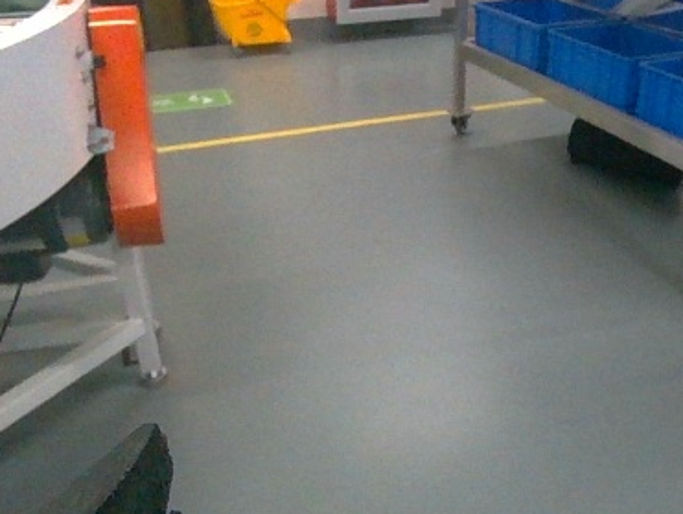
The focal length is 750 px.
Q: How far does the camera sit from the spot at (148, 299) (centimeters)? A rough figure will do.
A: About 168 centimeters.
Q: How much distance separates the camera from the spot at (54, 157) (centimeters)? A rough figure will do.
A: About 120 centimeters.
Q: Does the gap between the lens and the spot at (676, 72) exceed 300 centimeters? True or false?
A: False.
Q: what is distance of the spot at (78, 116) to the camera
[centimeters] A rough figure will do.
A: About 128 centimeters.
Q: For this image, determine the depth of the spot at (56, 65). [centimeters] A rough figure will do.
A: About 120 centimeters.
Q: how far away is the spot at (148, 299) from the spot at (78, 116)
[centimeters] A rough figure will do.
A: About 51 centimeters.
